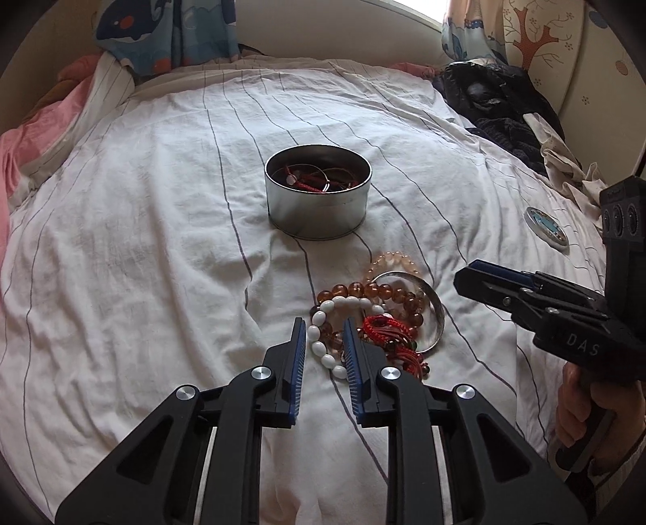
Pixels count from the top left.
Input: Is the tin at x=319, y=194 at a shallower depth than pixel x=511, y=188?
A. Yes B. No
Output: A
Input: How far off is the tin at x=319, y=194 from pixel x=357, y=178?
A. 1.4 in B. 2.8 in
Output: B
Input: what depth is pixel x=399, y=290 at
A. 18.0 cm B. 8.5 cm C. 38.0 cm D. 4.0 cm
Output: A
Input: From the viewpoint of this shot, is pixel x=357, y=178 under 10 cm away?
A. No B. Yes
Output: A
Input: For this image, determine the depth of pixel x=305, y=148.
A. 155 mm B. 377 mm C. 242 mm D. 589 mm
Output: C
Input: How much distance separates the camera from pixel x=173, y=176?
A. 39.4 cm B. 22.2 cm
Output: B
